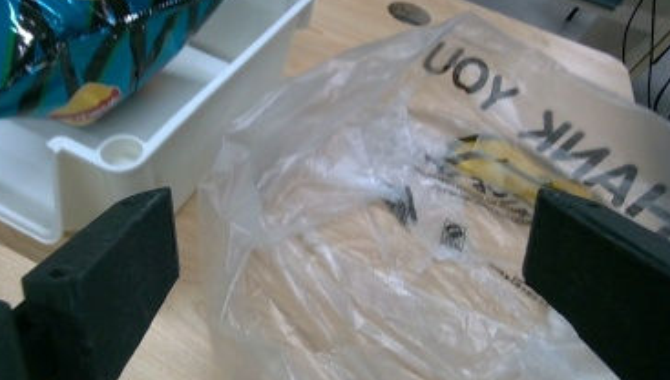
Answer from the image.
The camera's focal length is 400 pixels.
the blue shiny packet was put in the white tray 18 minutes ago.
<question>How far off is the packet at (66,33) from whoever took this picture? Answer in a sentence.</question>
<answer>The camera is 174 mm from the packet at (66,33).</answer>
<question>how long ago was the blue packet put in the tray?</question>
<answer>it was put there 18 minutes ago.</answer>
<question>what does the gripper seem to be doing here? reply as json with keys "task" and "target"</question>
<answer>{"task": "reaching to grasp an item on the table", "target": "clear plastic bag"}</answer>
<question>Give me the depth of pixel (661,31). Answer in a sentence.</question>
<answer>I'd say 1239 mm.</answer>
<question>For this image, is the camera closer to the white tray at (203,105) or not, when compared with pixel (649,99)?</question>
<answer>yes</answer>
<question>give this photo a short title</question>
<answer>gripper over a crumpled plastic bag</answer>
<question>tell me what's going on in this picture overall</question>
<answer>two black gripper fingers are open over a crumpled see-through plastic bag with printing on it, lying on a light wooden table. to the left there's a white plastic tray with a shiny blue packet in it. some dark cables are visible in the top right corner.</answer>
